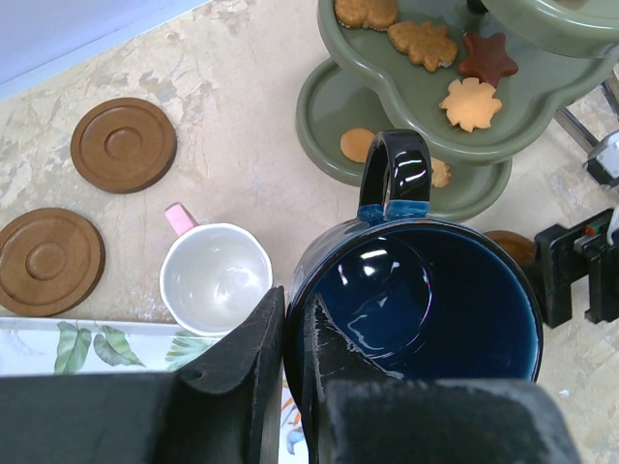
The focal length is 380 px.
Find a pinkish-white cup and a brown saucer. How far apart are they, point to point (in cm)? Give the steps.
Pinkish-white cup: at (233, 266), depth ≈ 37.3 cm
Brown saucer: at (123, 142), depth ≈ 40.7 cm
Difference across the image ≈ 18.3 cm
Depth difference = 40.7 - 37.3 = 3.4 cm
Straight-line distance = √(difference across the image² + depth difference²) = √(18.3² + 3.4²) = 18.6 cm
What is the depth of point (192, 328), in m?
0.267
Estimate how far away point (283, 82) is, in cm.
44.1
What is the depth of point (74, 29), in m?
0.437
